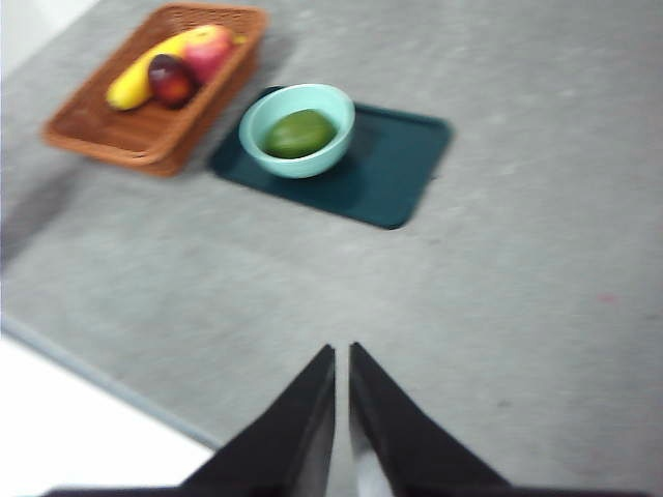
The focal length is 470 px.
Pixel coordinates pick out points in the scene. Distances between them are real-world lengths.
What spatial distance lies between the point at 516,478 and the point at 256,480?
345 mm

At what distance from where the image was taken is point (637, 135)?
0.51m

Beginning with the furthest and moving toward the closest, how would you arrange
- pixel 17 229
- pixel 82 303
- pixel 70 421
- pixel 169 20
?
pixel 169 20
pixel 17 229
pixel 82 303
pixel 70 421

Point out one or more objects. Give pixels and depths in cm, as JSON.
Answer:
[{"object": "black tray", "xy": [387, 165], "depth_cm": 53.5}, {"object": "dark-green avocado", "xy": [297, 134], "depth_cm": 51.6}]

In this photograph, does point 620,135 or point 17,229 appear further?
point 17,229

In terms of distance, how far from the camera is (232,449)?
0.07m

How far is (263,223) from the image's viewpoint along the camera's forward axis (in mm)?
521

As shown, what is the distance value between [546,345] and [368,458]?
35.5 cm

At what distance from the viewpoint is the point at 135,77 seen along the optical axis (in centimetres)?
61.5

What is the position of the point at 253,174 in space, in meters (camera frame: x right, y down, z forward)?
(-0.104, -0.087, 0.560)

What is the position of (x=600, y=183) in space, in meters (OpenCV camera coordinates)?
(0.266, -0.065, 0.480)

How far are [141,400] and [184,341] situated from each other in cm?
6.3

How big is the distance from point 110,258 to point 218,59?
0.931ft

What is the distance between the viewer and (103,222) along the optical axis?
0.56m

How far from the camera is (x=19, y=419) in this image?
44.0cm

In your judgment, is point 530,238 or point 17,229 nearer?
point 530,238

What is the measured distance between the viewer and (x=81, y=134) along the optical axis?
60.6cm

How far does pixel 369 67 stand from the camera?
0.64m
